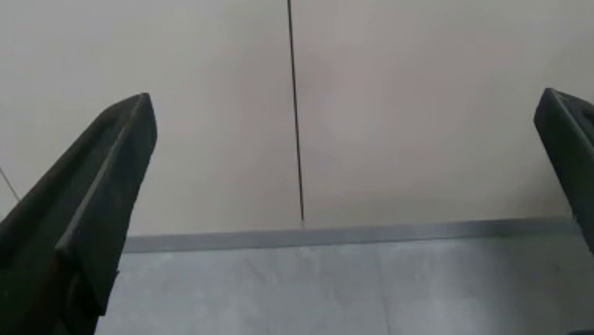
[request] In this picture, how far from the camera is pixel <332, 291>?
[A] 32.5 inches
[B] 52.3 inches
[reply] [A]
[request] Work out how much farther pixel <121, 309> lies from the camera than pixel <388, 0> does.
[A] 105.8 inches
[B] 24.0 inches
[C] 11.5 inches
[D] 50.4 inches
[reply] [C]
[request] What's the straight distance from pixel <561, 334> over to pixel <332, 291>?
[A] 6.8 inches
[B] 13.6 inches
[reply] [B]
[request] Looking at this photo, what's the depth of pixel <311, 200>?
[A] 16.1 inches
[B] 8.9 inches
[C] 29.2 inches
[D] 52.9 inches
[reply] [C]
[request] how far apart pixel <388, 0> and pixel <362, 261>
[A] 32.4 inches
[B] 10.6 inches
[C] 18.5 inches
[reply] [C]
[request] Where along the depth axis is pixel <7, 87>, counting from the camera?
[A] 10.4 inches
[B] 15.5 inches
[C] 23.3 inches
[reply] [C]
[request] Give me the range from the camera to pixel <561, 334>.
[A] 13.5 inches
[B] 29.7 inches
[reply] [B]
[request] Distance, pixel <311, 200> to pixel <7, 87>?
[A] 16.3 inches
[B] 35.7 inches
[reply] [A]
